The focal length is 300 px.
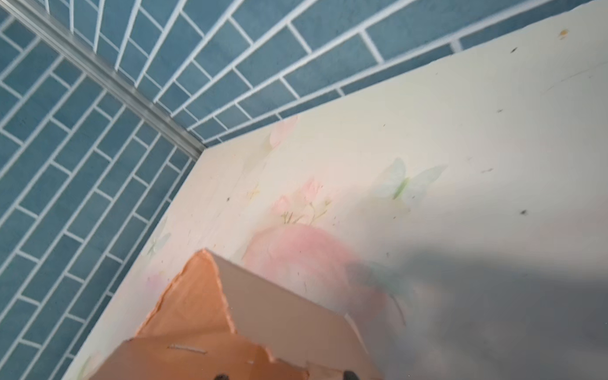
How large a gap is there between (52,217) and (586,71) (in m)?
0.713

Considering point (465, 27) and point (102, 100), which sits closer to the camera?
point (465, 27)

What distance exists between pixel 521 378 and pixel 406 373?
1.68 inches

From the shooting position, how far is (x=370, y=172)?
233 millimetres

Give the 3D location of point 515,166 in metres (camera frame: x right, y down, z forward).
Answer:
(0.106, -0.010, 0.161)

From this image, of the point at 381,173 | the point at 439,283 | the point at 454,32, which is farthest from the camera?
the point at 454,32

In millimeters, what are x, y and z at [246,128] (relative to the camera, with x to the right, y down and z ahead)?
(-101, -99, 526)

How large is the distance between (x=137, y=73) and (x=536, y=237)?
0.621 meters

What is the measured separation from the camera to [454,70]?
237mm

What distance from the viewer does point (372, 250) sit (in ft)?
0.619

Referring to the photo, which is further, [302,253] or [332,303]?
[302,253]

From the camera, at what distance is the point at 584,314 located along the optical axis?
111mm

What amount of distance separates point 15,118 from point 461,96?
26.66 inches

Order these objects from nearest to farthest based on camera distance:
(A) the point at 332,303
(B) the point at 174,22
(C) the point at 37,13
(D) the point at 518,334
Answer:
(D) the point at 518,334 < (A) the point at 332,303 < (B) the point at 174,22 < (C) the point at 37,13

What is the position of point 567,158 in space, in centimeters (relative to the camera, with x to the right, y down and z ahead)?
(11.9, -1.3, 14.8)

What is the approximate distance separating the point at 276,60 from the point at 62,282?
1.800ft

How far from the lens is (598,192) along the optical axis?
13.2cm

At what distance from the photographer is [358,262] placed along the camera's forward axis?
19.0 cm

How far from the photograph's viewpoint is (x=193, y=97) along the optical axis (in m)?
0.526

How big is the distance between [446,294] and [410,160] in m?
0.094

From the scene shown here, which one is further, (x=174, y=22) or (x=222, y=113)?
(x=222, y=113)

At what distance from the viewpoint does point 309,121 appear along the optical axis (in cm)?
35.7

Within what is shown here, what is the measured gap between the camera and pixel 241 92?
1.458 ft
